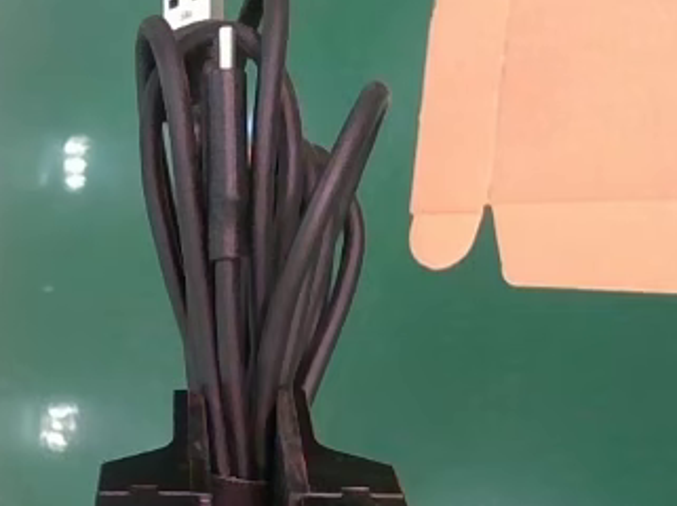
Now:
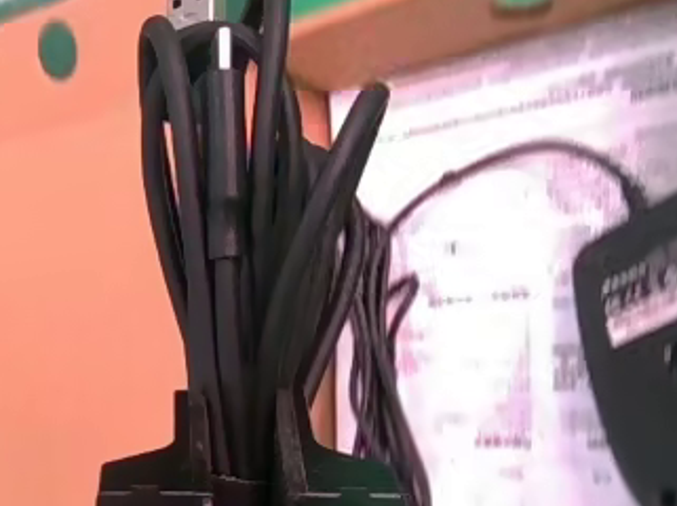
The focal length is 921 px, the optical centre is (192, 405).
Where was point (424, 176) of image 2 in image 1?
out of view
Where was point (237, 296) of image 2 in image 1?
moved
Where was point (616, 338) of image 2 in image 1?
out of view
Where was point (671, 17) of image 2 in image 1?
out of view
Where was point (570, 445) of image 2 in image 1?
out of view
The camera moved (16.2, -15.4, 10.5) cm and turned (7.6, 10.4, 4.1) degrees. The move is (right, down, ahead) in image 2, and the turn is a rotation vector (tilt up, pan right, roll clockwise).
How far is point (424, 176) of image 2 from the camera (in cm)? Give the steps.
In image 1: out of view, so can't triangulate
Depth by eye ≈ 31.9 cm
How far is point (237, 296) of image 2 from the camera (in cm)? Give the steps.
In image 1: it moved, so can't triangulate
Depth by eye ≈ 15.3 cm
